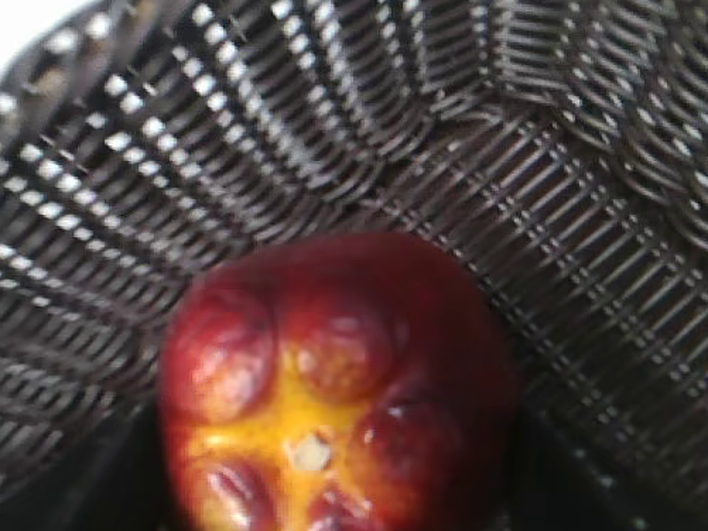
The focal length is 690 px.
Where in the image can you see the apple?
[334,418]

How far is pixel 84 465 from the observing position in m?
0.099

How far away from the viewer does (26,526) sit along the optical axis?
0.286 ft

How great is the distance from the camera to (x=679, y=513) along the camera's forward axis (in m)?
0.086

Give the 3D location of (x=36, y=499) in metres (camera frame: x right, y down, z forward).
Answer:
(-0.042, 0.031, 0.090)

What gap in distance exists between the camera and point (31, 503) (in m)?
0.089

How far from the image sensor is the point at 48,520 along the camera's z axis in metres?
0.088

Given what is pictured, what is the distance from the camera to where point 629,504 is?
0.094m

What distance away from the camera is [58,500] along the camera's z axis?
0.091 m

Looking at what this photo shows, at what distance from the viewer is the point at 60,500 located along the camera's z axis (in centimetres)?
9.2

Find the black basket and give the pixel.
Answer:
(503,163)
